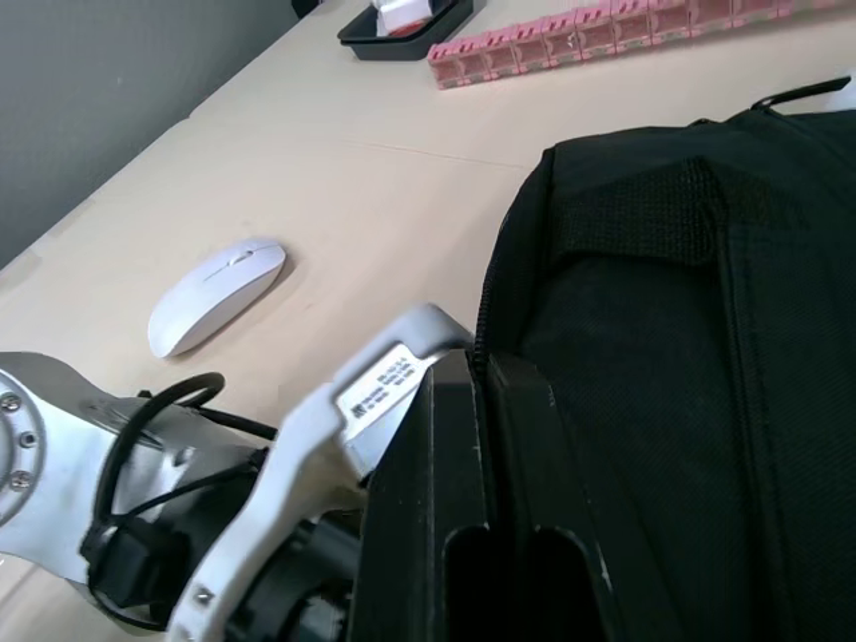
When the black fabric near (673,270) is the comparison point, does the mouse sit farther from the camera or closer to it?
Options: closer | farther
farther
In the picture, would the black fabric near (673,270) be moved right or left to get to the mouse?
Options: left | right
left
